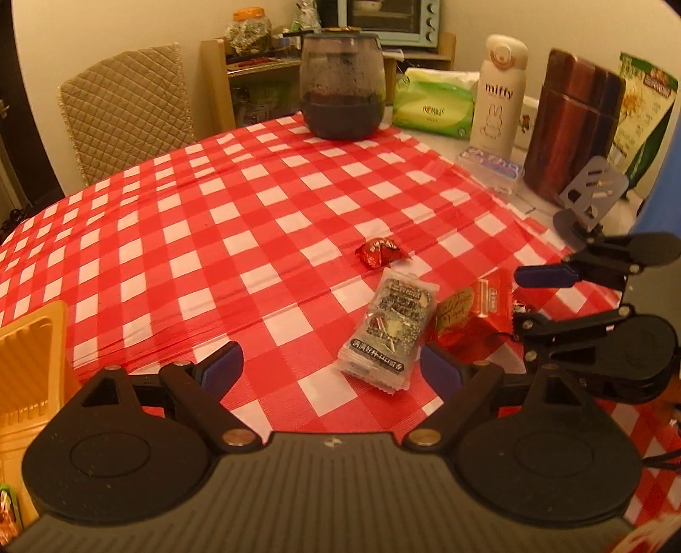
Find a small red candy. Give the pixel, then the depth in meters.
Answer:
(379, 253), 0.252 meters

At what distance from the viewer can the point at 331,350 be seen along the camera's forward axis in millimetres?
208

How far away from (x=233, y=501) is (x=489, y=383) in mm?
75

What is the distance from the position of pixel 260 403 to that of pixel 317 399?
36mm

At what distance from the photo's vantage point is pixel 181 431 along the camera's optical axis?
5.7 cm

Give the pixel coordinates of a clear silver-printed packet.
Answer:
(390, 328)

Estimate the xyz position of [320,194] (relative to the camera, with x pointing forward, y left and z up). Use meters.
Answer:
(0.341, 0.012, 0.081)

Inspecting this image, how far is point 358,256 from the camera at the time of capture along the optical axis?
0.267 metres

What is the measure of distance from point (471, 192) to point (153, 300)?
0.342m

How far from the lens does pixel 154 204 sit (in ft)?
1.112

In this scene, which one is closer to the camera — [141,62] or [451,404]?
[451,404]

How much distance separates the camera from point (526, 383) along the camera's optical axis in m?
0.082

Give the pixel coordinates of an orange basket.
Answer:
(30, 362)

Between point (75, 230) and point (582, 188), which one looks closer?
point (582, 188)

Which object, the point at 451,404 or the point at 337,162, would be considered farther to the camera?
the point at 337,162

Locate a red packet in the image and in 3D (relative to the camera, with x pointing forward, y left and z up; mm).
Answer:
(468, 315), at (175, -82, -28)

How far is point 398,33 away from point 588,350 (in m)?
1.258

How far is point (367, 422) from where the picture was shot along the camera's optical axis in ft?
0.568

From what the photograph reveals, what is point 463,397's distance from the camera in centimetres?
7.5

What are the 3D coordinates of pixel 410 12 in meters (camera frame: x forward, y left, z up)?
(0.908, -0.306, 0.997)

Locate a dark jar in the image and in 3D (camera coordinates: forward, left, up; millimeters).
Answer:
[341, 85], at (382, -13, 249)

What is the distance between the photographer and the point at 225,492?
43 millimetres
